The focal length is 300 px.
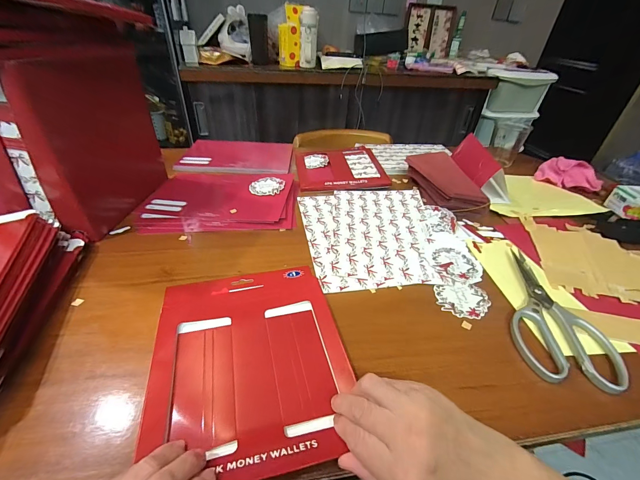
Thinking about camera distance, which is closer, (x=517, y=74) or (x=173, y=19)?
(x=173, y=19)

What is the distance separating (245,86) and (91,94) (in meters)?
0.914

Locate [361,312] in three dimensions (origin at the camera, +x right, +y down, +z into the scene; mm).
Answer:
(54, 93, 380)

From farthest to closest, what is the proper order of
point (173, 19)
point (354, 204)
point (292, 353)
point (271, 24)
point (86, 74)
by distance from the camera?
point (271, 24)
point (173, 19)
point (354, 204)
point (86, 74)
point (292, 353)

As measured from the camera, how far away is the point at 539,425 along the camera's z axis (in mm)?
281

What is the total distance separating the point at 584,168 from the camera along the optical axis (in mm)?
669

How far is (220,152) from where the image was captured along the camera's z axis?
72.0cm

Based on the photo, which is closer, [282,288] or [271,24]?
[282,288]

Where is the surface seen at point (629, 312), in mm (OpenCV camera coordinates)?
(409, 96, 391)

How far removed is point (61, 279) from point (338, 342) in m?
0.355

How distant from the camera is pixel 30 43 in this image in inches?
13.00

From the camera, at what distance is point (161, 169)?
0.612 meters

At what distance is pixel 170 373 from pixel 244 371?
0.073 metres

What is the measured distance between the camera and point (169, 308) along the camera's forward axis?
360mm

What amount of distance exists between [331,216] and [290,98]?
0.916m

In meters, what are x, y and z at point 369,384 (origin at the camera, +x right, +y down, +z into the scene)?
(0.040, 0.119, 0.243)

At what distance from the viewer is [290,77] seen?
3.896 ft

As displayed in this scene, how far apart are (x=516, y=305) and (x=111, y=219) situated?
2.092ft

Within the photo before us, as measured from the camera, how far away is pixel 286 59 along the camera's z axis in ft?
4.024

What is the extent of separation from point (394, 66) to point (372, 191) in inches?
38.36

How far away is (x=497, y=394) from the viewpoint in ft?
0.992

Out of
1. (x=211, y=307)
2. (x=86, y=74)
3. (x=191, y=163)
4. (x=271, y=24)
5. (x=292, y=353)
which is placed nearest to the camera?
(x=292, y=353)

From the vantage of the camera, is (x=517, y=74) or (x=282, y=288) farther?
(x=517, y=74)
